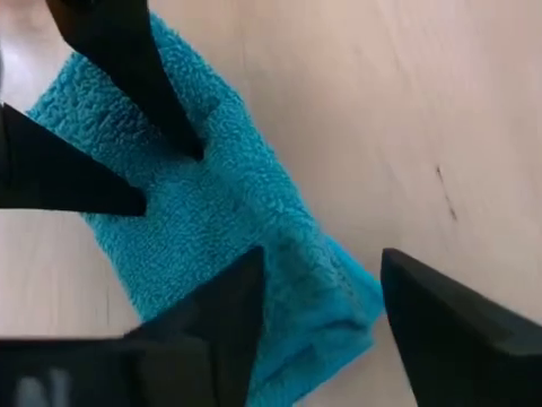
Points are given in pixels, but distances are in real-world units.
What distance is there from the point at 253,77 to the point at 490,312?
0.433 ft

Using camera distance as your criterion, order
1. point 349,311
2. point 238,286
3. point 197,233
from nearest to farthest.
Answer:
point 238,286 < point 349,311 < point 197,233

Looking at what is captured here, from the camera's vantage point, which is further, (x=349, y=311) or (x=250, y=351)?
(x=349, y=311)

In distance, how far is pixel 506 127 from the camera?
13.3 cm

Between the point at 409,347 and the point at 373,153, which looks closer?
the point at 409,347

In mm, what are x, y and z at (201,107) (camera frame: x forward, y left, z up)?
(140, 26, 36)

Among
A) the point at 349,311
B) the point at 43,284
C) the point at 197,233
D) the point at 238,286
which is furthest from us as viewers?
the point at 43,284

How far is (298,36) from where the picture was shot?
0.161 metres

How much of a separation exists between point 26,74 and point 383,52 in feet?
0.578

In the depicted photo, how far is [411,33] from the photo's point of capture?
15.0 centimetres

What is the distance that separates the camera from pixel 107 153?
148mm

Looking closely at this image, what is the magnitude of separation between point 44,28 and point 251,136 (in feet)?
0.462

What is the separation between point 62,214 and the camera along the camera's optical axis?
0.560 ft

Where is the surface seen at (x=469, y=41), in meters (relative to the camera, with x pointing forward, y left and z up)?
(0.143, -0.080, 0.066)

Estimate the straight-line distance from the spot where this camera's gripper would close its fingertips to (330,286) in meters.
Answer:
0.008

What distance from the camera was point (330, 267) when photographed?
11.5cm

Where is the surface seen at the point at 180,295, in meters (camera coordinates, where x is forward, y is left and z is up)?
(0.137, 0.033, -0.034)

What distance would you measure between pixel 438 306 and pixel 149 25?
95mm

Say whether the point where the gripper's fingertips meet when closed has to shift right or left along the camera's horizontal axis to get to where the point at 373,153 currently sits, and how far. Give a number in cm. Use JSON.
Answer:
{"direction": "right", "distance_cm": 2.3}

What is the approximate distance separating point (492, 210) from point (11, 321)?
0.664 feet

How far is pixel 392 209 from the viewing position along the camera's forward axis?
0.137m

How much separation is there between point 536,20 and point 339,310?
0.451ft

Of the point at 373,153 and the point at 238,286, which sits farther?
the point at 373,153

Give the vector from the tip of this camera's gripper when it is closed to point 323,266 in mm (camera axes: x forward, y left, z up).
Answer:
(6, 1, -1)

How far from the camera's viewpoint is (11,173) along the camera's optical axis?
10.4 cm

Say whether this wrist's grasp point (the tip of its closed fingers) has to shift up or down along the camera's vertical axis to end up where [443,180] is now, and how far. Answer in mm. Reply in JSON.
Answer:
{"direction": "up", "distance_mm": 28}

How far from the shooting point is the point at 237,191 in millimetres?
132
